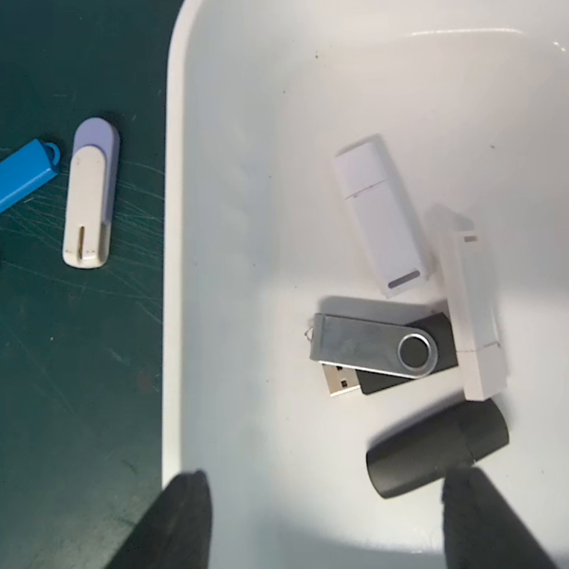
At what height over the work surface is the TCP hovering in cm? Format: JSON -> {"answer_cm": 11.0}
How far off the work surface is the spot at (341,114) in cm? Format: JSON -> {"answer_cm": 0.0}
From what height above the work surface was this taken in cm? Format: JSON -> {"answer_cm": 21.1}
